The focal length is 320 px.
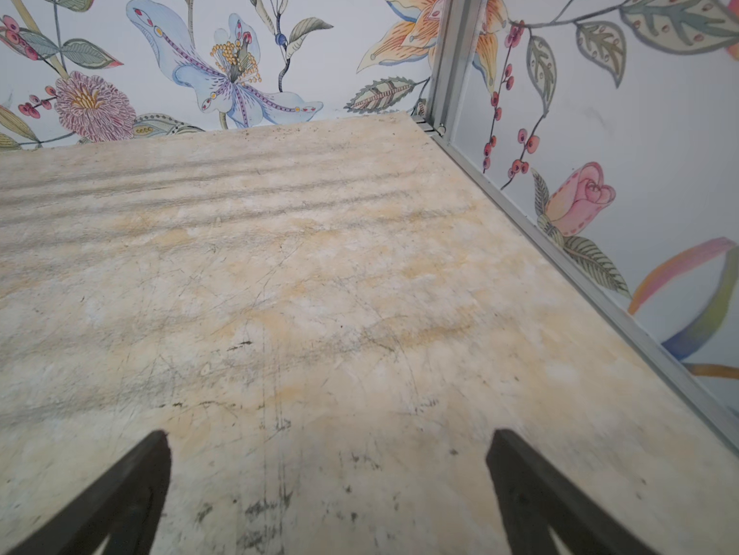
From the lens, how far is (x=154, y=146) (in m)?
0.374

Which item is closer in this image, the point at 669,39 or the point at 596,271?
the point at 669,39

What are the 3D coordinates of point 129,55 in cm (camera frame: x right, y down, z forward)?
(-28.6, -24.6, 34.4)

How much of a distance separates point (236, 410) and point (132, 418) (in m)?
0.055

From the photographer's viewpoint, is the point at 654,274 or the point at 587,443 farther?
the point at 654,274

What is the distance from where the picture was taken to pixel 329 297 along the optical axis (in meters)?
0.228

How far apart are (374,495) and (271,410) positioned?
0.064 metres

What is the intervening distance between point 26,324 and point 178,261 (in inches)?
4.01

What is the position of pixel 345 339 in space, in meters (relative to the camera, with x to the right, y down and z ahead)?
(-0.017, 0.036, 0.205)

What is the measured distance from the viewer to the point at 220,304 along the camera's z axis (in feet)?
0.707

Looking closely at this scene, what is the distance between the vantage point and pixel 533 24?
350 mm

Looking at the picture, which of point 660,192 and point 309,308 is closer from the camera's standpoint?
point 309,308

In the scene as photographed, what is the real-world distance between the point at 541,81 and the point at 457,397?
1.056 feet

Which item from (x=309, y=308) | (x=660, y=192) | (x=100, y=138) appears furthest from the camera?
(x=100, y=138)

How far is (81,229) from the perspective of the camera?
25.9cm

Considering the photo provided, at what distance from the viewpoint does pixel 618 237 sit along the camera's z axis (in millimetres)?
302

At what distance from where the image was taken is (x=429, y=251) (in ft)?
0.886

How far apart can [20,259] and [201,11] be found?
310 millimetres

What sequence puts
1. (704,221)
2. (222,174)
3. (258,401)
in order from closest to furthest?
(258,401) < (704,221) < (222,174)

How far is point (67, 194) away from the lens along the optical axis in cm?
29.3

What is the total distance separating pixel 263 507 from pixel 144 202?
0.284 meters

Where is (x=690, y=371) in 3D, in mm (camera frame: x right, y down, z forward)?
(226, 63, 266)

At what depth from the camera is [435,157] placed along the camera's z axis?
1.258 ft
